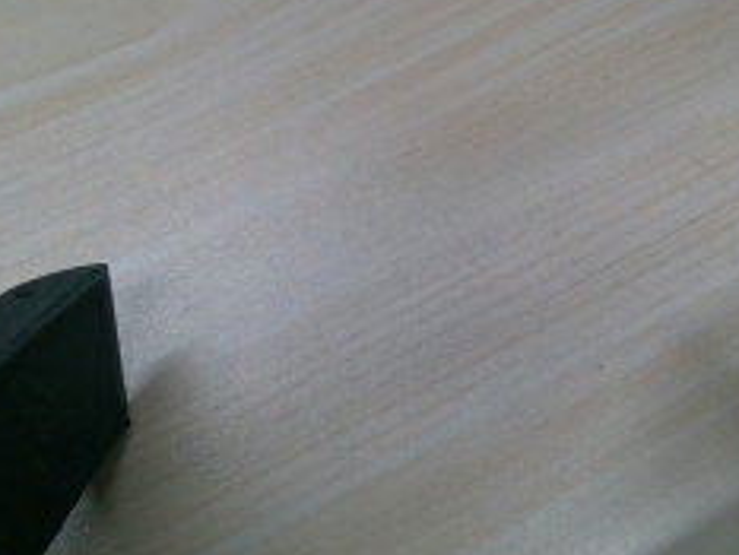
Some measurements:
- Say the depth of the bare table seen at column 375, row 115.
A. 0.195 m B. 0.120 m C. 0.046 m D. 0.074 m
- B.
- Work out which of the surface at column 14, row 318 and the surface at column 274, row 325 is closer to the camera.
A. the surface at column 274, row 325 B. the surface at column 14, row 318
- B.
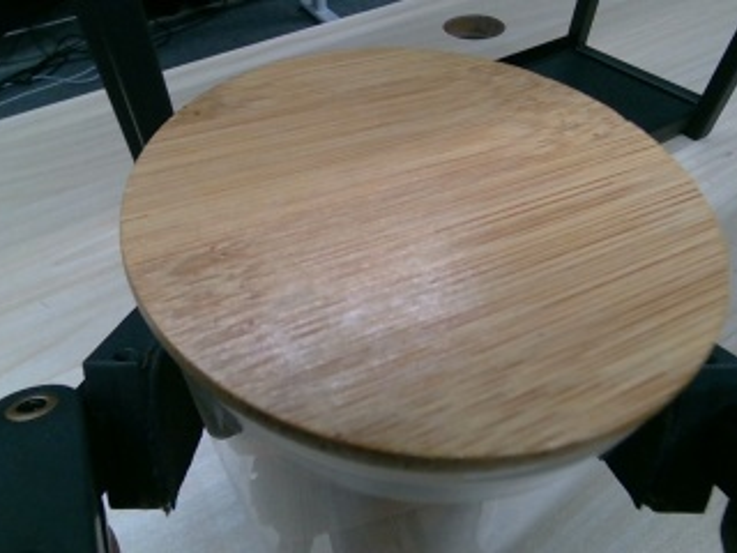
- Say the depth of the round bamboo lid seen at column 427, row 247.
A. 0.188 m B. 0.106 m C. 0.059 m
- C.
- Work out which of the surface at column 153, row 452 and the surface at column 540, row 38 is closer to the camera.
A. the surface at column 540, row 38 B. the surface at column 153, row 452
- B.
